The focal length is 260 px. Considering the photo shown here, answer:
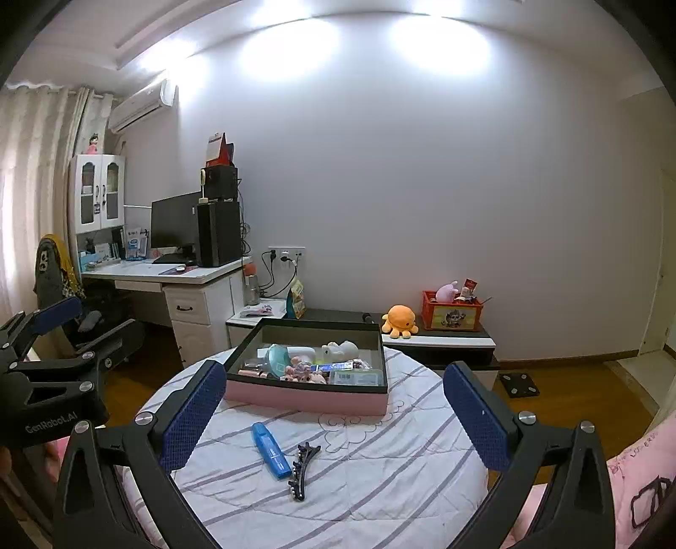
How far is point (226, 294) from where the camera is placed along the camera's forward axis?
1380mm

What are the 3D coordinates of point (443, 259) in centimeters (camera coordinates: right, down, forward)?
(65.7, -17.6, 144.3)

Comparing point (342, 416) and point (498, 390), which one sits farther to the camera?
point (498, 390)

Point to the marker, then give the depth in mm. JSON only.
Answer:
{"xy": [271, 450], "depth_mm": 291}

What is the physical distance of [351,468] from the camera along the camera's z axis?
27.6 centimetres

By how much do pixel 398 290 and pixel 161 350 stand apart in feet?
6.19

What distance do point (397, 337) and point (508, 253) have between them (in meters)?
0.90

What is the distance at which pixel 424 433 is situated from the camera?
1.066 ft

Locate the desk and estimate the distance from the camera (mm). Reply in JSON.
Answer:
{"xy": [402, 473], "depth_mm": 261}

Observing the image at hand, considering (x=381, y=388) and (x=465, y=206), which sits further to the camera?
(x=465, y=206)

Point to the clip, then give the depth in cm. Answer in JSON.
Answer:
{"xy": [302, 471], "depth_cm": 26.5}

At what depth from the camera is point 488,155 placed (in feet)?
3.97

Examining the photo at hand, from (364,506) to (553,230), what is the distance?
1.86 meters

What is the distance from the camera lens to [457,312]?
129.4cm

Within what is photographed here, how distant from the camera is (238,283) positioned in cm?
150.5

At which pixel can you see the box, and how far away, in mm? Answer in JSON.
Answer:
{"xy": [306, 395], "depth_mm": 378}

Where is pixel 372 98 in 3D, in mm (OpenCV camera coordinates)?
(236, -1148, 1243)

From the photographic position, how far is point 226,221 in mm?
1392

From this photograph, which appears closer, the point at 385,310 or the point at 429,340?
the point at 429,340

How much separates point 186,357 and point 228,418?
1.22 metres

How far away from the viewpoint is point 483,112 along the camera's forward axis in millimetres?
1128
